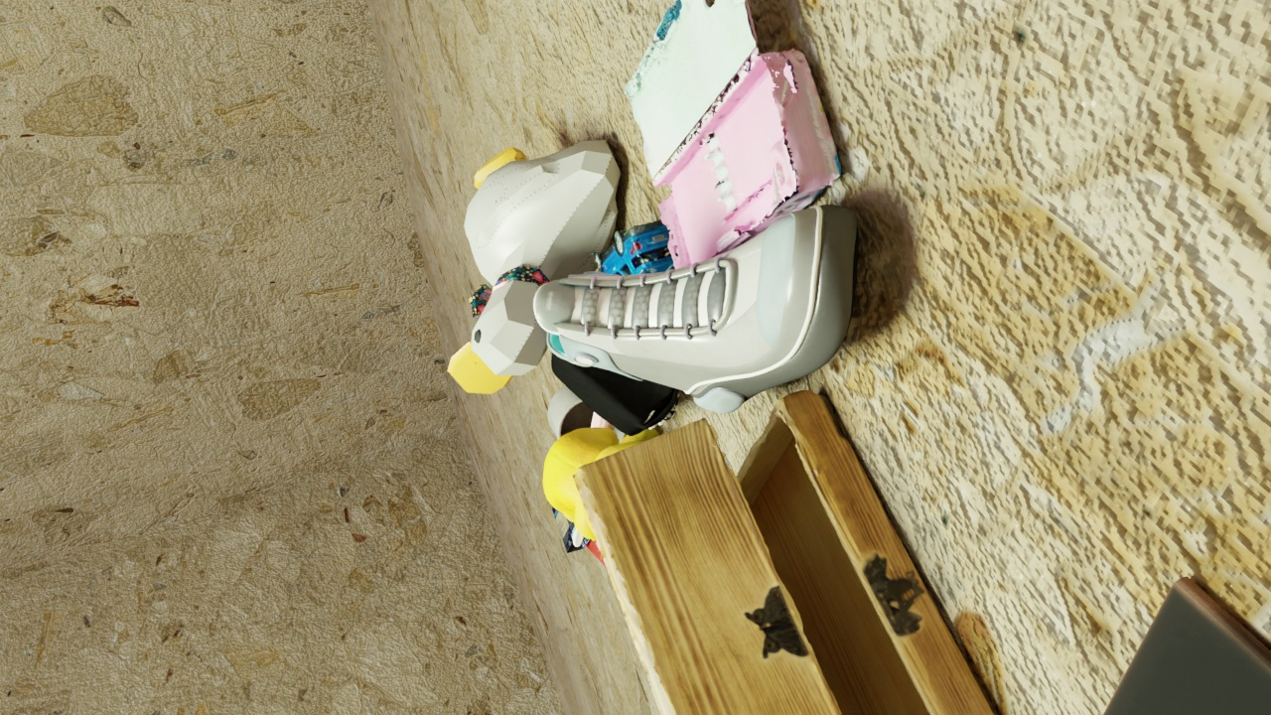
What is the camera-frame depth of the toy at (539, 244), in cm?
87.9
